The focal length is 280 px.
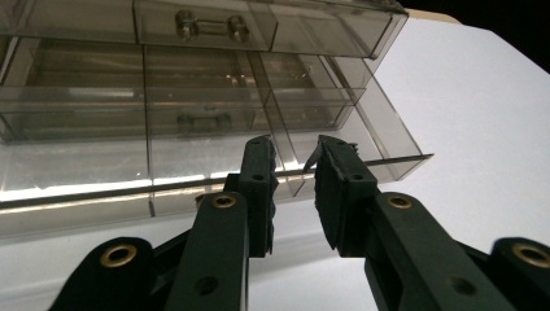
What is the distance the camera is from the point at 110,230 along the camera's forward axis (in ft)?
0.491

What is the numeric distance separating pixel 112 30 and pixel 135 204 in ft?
0.278

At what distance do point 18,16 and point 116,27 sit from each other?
36 millimetres

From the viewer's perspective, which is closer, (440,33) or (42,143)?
(42,143)

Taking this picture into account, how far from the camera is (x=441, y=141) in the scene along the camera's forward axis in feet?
0.874

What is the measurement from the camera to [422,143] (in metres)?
0.256

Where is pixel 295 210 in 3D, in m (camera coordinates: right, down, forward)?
(0.014, 0.035, 0.179)

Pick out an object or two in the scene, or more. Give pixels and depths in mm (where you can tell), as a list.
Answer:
- drawer (391, 145): 179 mm
- cabinet (131, 84)

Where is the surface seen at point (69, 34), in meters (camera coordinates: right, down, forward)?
(-0.095, -0.056, 0.129)

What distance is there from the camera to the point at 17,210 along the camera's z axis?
0.093 m

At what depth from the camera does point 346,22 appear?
0.533ft

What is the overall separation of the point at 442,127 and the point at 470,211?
98mm

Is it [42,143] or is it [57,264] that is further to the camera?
[42,143]

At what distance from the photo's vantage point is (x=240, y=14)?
0.467 feet

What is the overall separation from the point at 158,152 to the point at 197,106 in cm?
3.9

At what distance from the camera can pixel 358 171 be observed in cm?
8.1

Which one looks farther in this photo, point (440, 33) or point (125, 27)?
point (440, 33)

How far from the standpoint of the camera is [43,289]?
0.127 m
